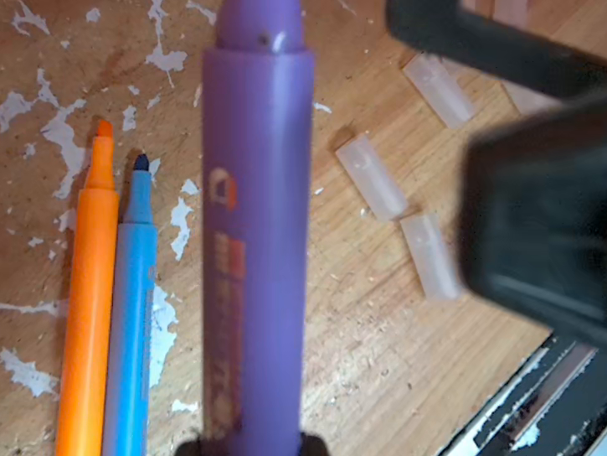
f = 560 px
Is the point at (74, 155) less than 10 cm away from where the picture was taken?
no

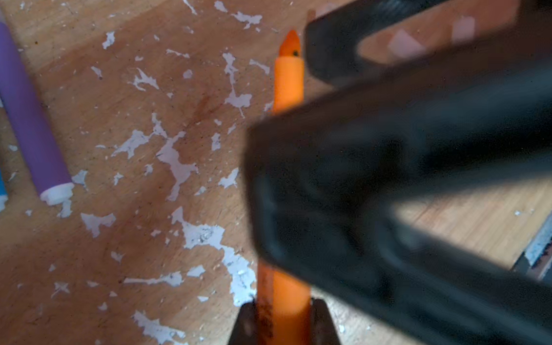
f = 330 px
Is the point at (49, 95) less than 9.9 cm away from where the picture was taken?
no

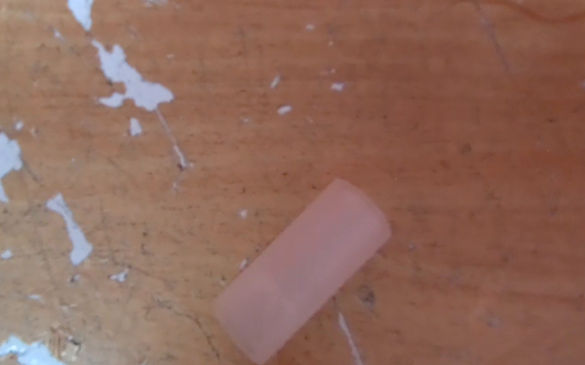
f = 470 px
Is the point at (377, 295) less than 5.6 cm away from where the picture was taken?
no

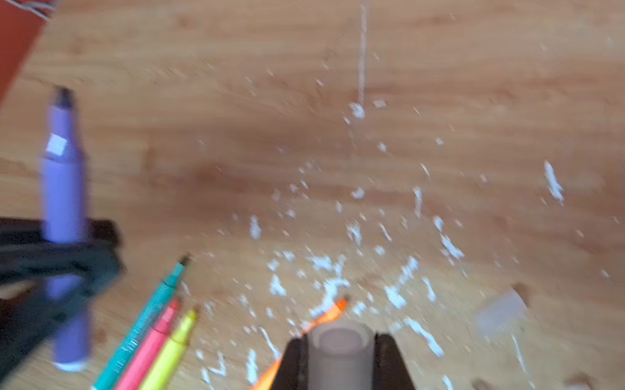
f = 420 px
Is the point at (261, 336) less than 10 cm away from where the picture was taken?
no

